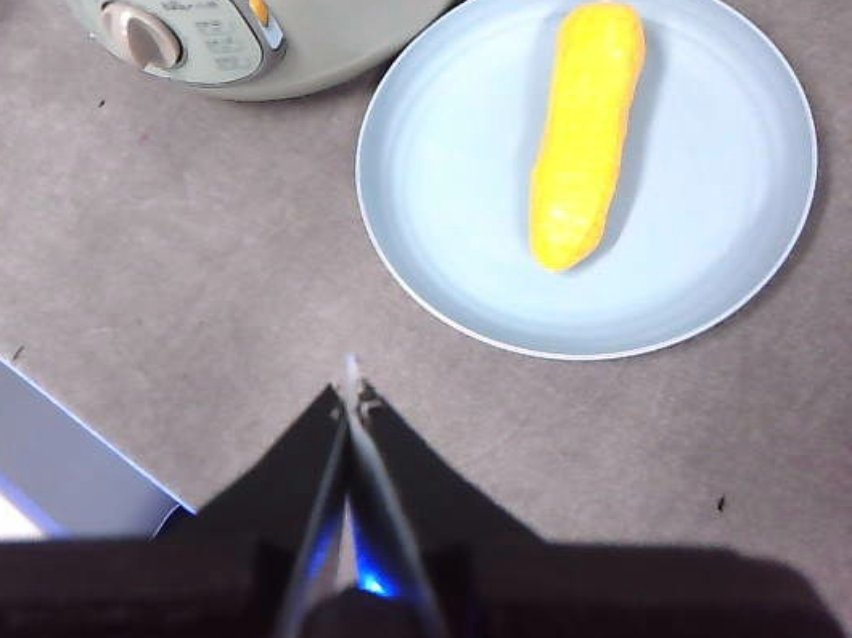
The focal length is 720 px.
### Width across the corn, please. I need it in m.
roughly 0.035 m

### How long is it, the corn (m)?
roughly 0.128 m

